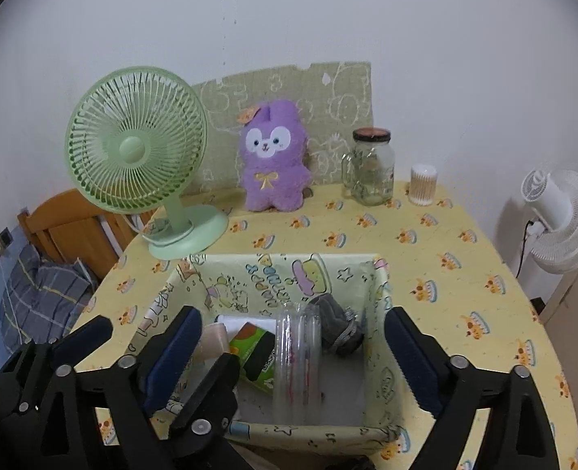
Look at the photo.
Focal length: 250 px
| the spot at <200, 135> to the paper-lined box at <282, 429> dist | 35.5 cm |
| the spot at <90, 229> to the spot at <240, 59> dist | 72.4 cm |
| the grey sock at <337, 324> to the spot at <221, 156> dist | 47.8 cm |
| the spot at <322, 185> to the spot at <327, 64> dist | 27.8 cm |
